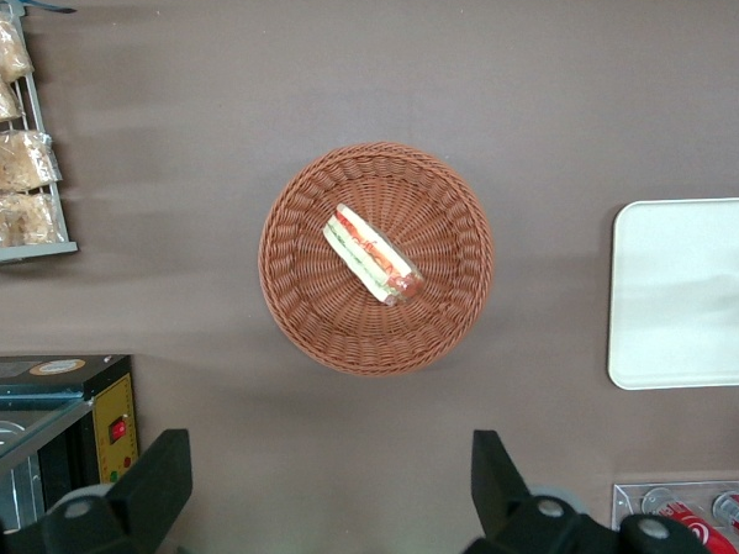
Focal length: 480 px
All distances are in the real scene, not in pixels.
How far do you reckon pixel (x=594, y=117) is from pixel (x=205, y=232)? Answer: 51 cm
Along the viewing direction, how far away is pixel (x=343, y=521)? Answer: 67 cm
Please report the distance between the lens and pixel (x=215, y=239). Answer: 62 cm
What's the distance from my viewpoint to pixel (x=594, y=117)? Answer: 60 cm
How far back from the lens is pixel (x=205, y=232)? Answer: 61 cm
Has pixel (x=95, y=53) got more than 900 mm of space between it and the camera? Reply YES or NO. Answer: NO
